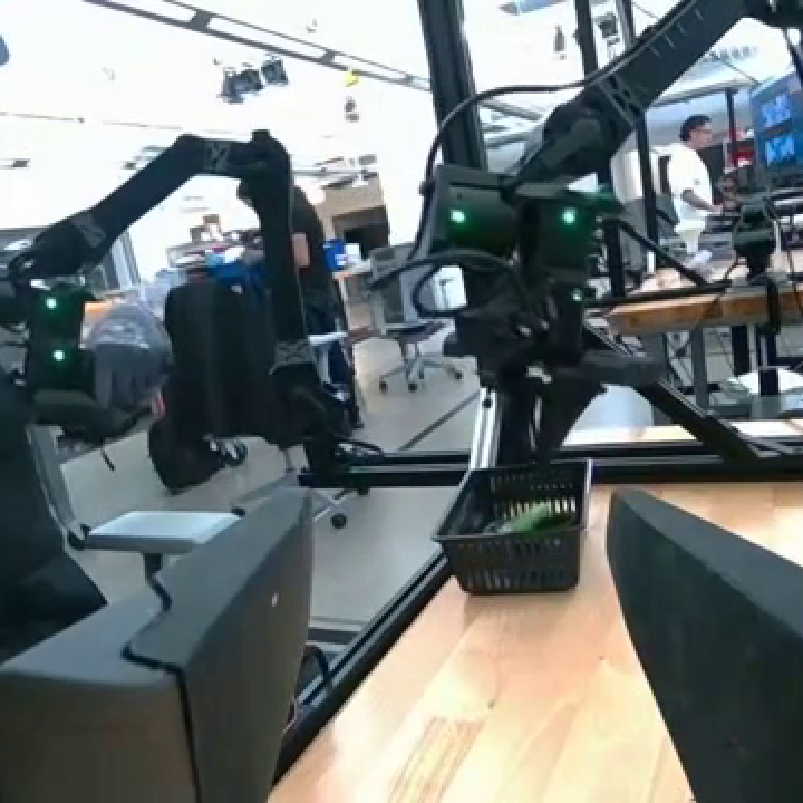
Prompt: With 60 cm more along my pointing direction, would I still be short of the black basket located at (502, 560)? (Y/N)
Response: N

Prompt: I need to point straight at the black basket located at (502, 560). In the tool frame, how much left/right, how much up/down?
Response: 6.1 cm to the right, 23.7 cm down

